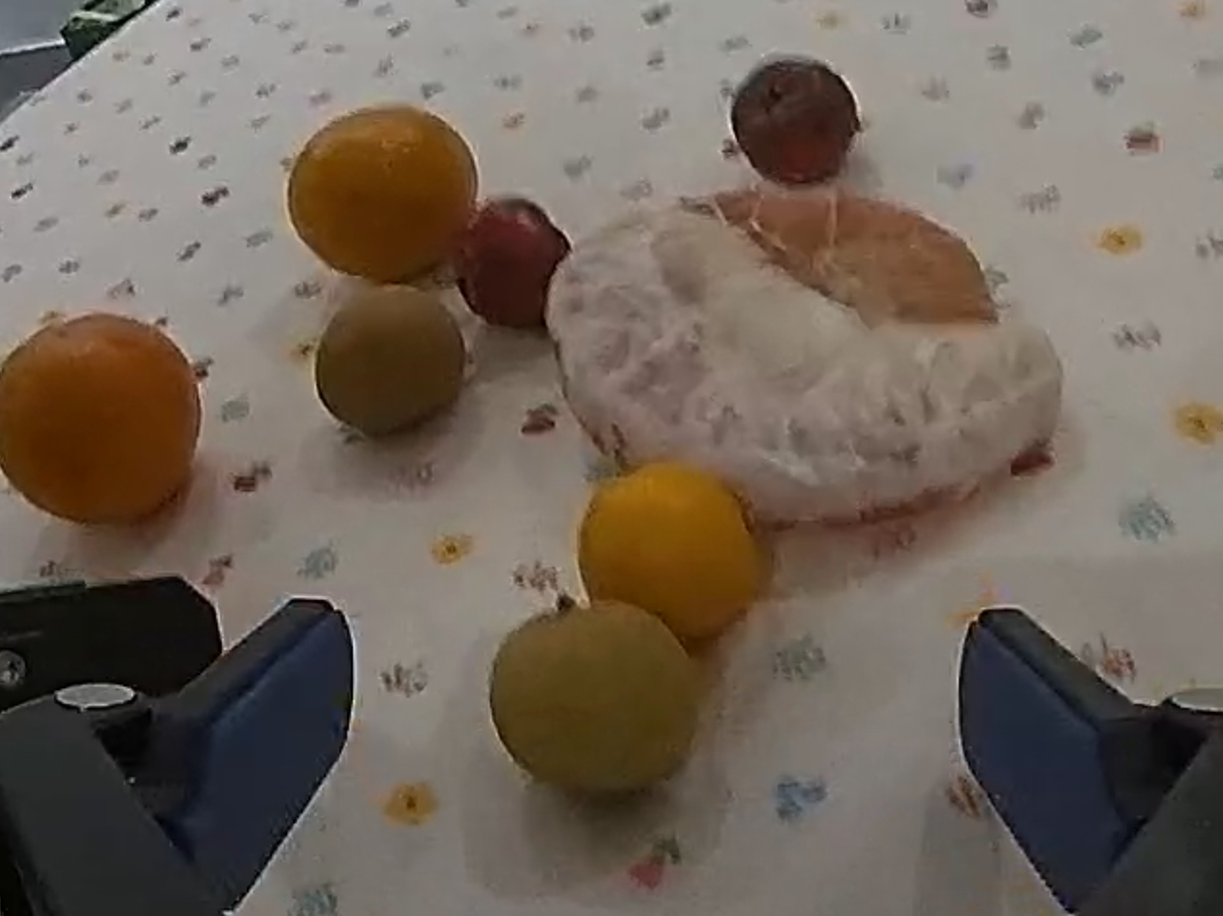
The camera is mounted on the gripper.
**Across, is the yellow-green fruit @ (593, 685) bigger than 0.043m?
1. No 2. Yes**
1.

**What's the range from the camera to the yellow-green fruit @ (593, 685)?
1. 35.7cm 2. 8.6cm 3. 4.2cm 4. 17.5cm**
4.

